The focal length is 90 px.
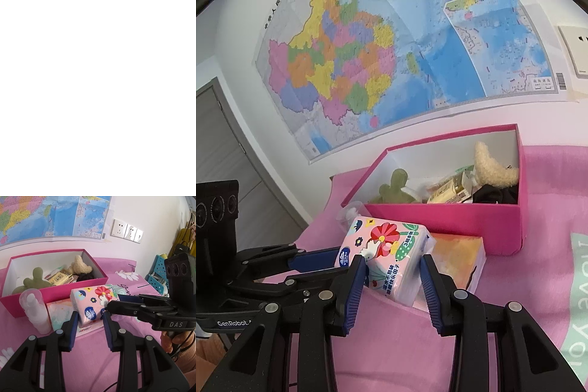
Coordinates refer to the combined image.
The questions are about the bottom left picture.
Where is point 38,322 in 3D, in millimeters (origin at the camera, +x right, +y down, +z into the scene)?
(-110, 55, 144)

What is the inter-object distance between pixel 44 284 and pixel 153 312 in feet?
0.718

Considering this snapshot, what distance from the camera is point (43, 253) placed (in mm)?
253

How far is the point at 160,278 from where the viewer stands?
29.26 inches

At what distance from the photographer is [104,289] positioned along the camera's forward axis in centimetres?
14.6

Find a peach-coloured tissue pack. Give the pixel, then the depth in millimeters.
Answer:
[59,313], 176 millimeters

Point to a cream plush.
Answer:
(80, 265)

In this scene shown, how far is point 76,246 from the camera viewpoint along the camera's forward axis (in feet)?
1.114

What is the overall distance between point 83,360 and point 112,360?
6.9 centimetres

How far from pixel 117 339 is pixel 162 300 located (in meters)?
0.128

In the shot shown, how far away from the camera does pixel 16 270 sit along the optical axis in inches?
8.95

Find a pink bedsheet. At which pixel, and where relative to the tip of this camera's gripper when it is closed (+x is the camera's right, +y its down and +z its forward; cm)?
(88, 359), offset (-0.8, 11.8, 4.1)

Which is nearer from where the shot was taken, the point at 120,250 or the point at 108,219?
the point at 108,219

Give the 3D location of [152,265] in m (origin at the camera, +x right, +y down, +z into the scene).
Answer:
(0.526, -0.267, 0.752)

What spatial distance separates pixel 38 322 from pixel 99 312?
120 mm

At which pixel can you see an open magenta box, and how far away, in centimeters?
[52, 294], 18.5 centimeters

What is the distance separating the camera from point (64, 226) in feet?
0.832

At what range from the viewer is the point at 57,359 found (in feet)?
0.154

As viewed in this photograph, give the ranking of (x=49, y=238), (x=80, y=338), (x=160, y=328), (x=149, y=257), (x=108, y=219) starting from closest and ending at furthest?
1. (x=160, y=328)
2. (x=80, y=338)
3. (x=49, y=238)
4. (x=108, y=219)
5. (x=149, y=257)

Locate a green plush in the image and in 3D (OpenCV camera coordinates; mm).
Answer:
(35, 280), at (-145, -30, 179)

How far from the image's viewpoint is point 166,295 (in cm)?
77.3

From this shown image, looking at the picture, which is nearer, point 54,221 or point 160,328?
point 160,328

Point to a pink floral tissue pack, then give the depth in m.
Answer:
(92,301), 0.127 m
